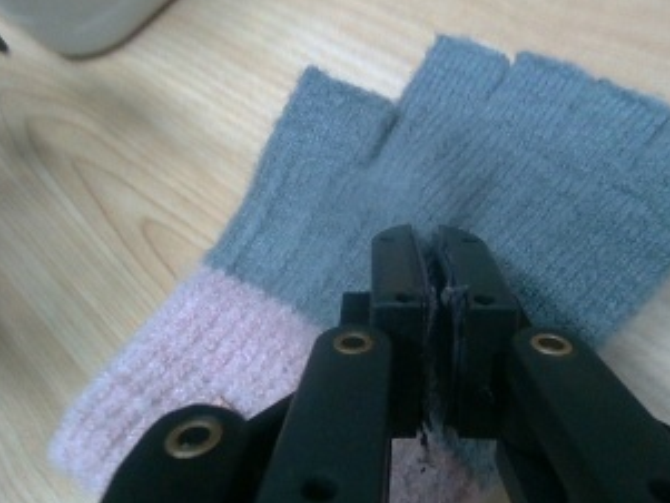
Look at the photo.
If you stretched a string from the surface at column 132, row 294 straight to the surface at column 404, row 428, how long would it be, in centimeters? Round it. Answer in JSON.
Answer: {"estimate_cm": 12}
how far the surface at column 314, row 23 from the surface at column 272, row 277
(Unit: centimeters) Round it. Answer in JSON.
Answer: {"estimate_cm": 14}
How far is the surface at column 168, row 199 from me, looking through this camera, in centimeters? Round it. Answer in JSON.
Answer: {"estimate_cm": 18}
farther from camera: the surface at column 272, row 277 than the surface at column 65, row 192? Answer in JSON.
Answer: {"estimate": false}
